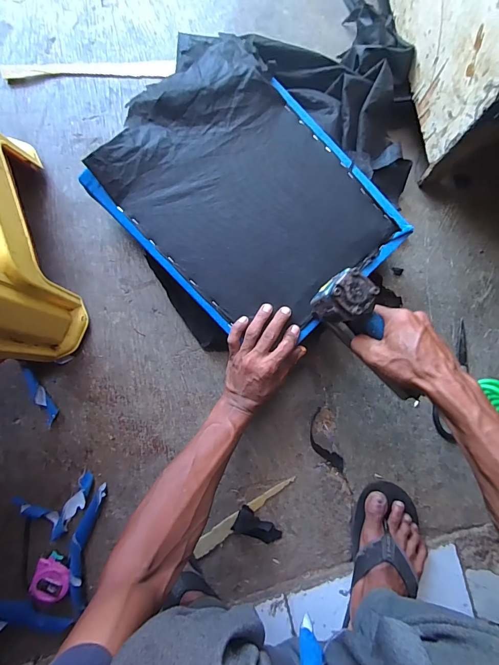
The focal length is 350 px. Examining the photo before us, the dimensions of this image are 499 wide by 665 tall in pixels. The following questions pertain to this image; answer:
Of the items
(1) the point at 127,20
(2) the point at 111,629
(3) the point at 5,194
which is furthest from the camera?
(1) the point at 127,20

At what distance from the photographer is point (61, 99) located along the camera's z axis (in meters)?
0.592

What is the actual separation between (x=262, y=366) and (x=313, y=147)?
33.5cm

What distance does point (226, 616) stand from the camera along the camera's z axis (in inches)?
10.06

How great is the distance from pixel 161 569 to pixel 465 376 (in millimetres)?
366

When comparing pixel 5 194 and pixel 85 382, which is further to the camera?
pixel 85 382

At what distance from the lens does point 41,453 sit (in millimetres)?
545

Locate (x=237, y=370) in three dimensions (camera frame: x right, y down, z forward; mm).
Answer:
(-16, 54, 503)

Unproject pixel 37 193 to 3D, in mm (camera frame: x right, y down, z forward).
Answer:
(-347, -228, 578)

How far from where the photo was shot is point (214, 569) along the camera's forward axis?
0.559 m

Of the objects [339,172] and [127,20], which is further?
[127,20]

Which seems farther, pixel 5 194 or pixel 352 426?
pixel 352 426

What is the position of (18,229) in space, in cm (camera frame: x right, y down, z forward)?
(-28.9, -12.8, 44.0)

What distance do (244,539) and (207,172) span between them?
57.0 cm

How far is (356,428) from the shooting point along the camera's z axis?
1.944 feet

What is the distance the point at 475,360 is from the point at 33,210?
0.787 metres

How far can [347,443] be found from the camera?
23.25 inches

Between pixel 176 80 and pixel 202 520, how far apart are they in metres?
0.579

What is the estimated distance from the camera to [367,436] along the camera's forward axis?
0.593 metres

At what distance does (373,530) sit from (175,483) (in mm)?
343

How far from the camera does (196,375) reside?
0.578m

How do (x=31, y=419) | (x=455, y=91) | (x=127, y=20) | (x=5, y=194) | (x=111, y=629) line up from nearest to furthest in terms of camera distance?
(x=111, y=629), (x=5, y=194), (x=455, y=91), (x=31, y=419), (x=127, y=20)

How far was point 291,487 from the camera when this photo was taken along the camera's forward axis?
57.7 centimetres
